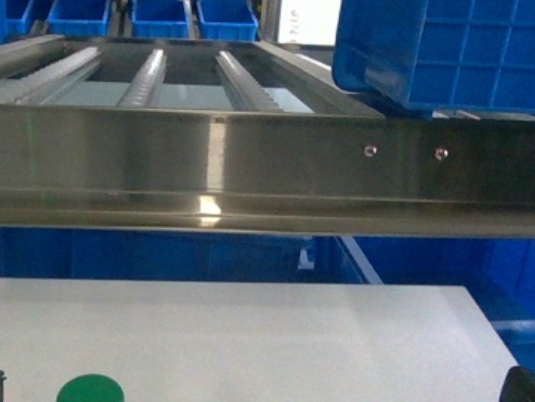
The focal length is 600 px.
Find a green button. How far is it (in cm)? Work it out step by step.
Position in the image: (88, 399)
Endpoints: (57, 401), (124, 401)
Apparent span = 124 - 57 = 67 px
Actual span ≈ 3.7 cm
Distance = focal length × actual span / apparent span = 600 × 3.7 / 67 = 33.1 cm
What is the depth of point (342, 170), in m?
0.47
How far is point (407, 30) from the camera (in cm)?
43.3
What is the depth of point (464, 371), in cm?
47.9
